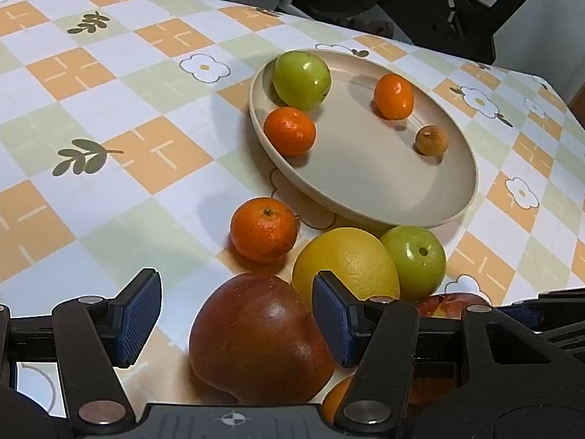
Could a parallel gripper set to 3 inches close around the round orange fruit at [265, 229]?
Yes.
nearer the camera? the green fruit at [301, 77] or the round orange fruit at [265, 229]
round orange fruit
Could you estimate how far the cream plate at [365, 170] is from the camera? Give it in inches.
13.2
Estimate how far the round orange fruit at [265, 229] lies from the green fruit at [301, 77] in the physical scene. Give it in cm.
14.4
